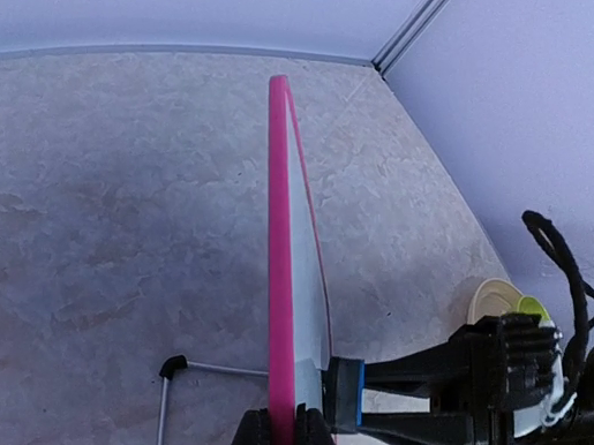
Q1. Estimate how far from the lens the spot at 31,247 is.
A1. Approx. 11.5 inches

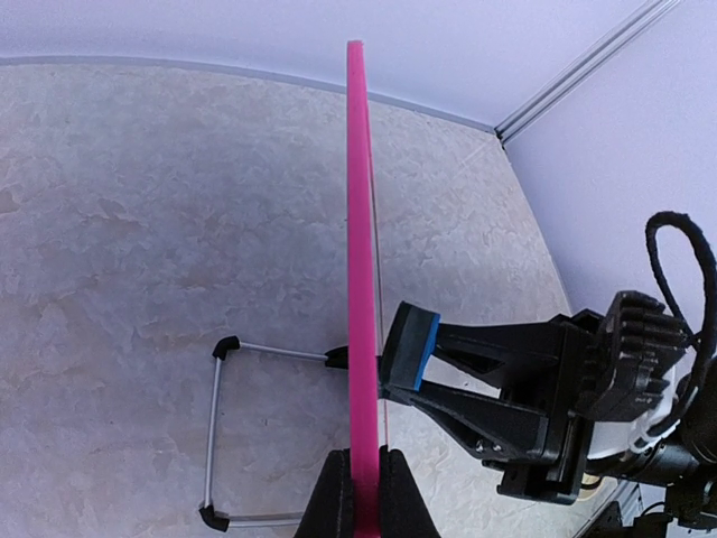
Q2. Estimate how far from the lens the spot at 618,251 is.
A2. Approx. 23.9 inches

